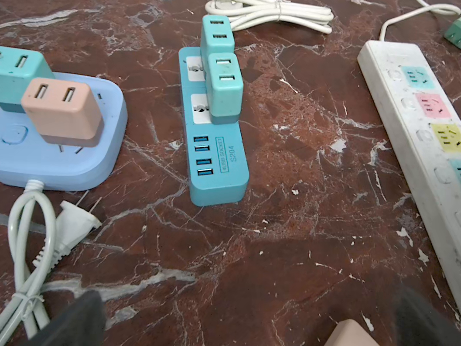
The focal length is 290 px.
To find the blue power strip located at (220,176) in the image after spotting the plug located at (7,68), should I look right or left?
(A) right
(B) left
(A) right
If I crop the image to keep only what lies right of the gripper, will the plug still be in the crop?
(A) no
(B) yes
(A) no
